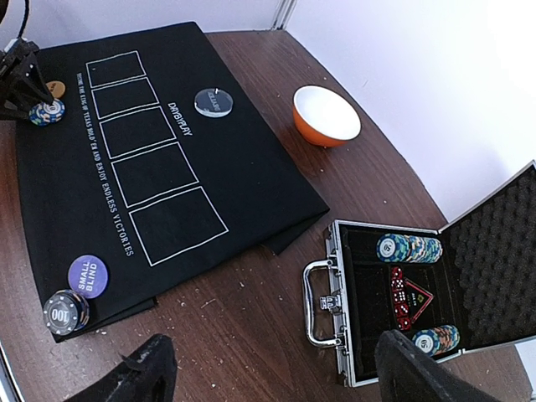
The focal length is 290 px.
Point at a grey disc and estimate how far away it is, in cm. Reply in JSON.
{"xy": [213, 102], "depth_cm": 41.7}
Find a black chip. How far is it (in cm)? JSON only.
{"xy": [66, 311], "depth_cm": 19.8}
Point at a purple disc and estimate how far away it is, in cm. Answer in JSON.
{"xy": [88, 275], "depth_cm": 24.5}
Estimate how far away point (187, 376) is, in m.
0.238
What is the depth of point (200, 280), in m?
0.293
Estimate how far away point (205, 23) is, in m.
0.568
